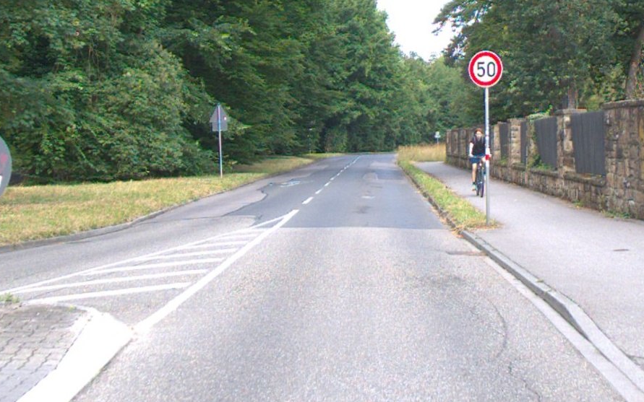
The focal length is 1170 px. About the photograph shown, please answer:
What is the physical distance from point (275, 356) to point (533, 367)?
1.67 m

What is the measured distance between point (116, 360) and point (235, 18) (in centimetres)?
4642

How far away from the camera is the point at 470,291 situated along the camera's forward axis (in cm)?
1118

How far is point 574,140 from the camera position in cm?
2717

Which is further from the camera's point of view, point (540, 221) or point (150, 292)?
point (540, 221)

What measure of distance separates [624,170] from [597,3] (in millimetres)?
24591

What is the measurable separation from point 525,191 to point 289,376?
76.8 ft

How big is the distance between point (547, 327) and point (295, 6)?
1918 inches

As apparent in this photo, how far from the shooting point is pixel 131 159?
41321 mm

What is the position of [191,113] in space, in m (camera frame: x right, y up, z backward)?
(-5.54, 3.56, -49.89)

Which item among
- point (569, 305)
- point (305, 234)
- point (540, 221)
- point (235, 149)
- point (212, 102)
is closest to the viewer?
point (569, 305)

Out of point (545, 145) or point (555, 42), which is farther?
point (555, 42)

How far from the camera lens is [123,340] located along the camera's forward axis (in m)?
8.19

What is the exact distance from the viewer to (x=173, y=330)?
343 inches

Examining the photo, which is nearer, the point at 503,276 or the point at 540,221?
the point at 503,276

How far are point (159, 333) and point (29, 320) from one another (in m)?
0.92

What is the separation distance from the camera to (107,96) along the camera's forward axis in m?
41.1

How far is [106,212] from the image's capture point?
2524 centimetres

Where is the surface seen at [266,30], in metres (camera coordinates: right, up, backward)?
(-2.59, 7.57, -54.25)

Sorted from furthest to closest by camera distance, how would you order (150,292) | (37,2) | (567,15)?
(567,15) > (37,2) > (150,292)

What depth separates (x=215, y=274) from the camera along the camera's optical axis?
12.8m

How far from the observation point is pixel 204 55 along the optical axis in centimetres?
5051

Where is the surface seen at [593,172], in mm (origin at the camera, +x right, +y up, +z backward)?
(5857, 591, -25004)
